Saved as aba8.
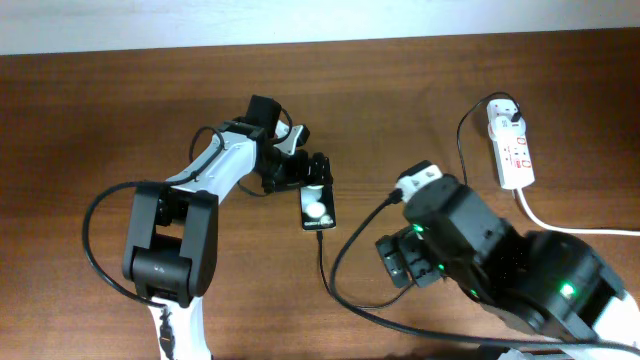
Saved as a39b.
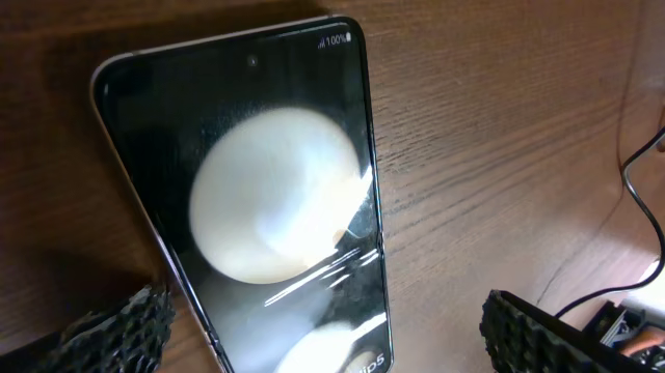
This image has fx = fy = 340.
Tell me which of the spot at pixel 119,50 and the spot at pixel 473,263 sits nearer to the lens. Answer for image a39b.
spot at pixel 119,50
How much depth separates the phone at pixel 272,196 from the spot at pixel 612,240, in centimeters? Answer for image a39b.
28.8
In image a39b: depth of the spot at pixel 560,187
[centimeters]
24.6
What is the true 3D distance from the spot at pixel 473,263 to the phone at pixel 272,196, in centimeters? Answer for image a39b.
15.3
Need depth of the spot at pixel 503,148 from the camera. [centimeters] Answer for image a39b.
18.2
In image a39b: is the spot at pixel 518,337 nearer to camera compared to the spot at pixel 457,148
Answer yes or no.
yes
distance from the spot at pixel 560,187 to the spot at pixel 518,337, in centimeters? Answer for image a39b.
20.7
